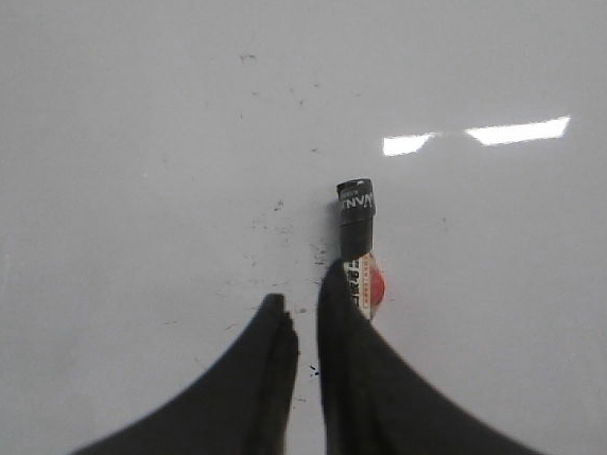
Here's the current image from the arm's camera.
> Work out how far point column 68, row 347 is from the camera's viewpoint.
34.5 cm
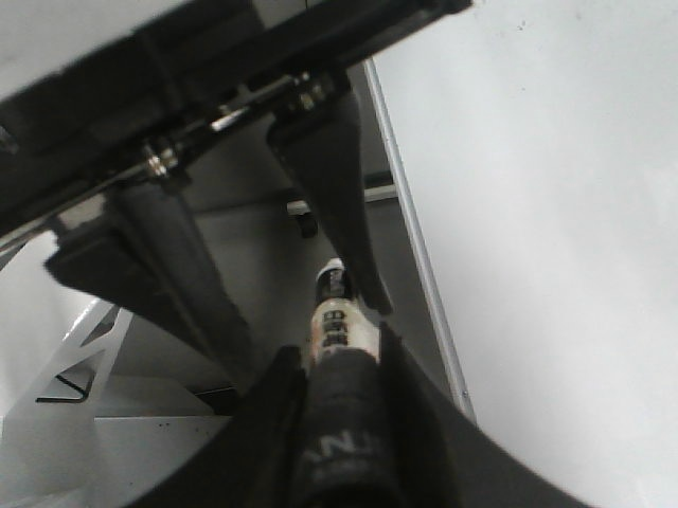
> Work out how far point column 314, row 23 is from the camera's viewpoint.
12.4 cm
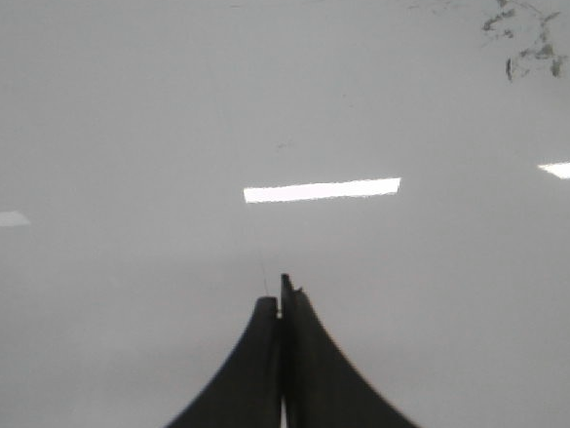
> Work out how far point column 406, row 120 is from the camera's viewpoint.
32.4 cm
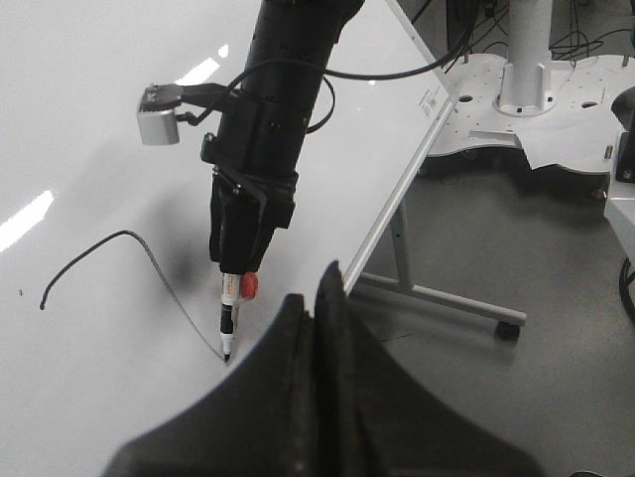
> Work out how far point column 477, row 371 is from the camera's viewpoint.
122.1 cm
